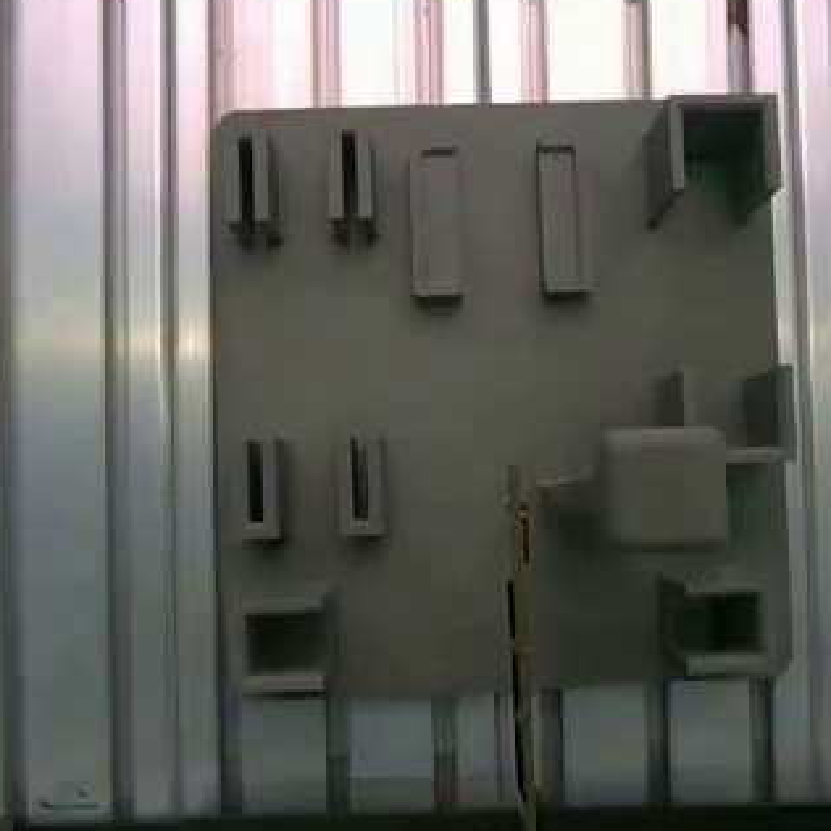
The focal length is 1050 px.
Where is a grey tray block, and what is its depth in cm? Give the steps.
Position in the image: (500, 332)
Edge pixels: (489, 108), (506, 684)
Apparent size = sqrt((506 - 489)**2 + (684 - 108)**2) = 576 px
Physical size ~ 21.3 cm
Depth = focal length * physical size / apparent size = 1050 * 21.3 / 576 = 38.8 cm
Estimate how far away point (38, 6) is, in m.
0.39
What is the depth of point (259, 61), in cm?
39.4
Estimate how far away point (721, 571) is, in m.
0.38
